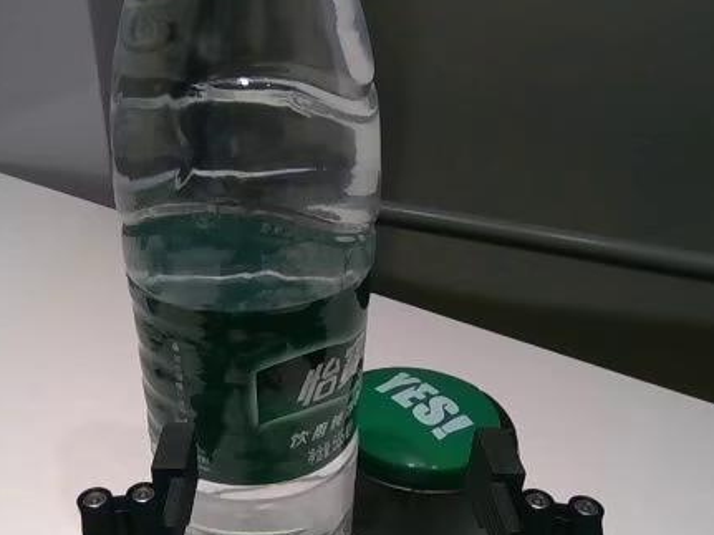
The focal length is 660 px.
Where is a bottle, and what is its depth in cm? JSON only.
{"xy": [247, 161], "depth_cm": 13.1}
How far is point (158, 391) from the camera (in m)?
0.170
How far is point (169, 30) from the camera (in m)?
0.125
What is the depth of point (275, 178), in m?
0.135
